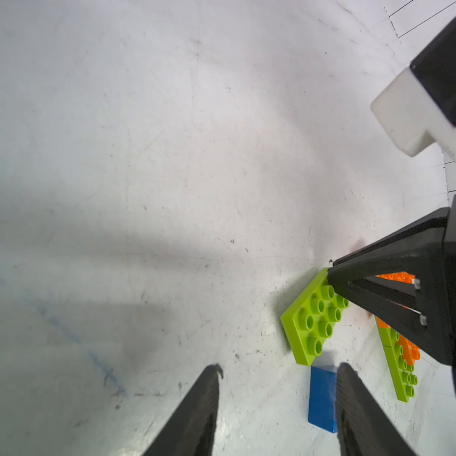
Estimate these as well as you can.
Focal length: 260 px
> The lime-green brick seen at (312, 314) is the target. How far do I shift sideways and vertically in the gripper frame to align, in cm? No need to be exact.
3 centimeters right; 3 centimeters down
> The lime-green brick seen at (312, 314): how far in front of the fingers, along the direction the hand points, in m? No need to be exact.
about 0.06 meters
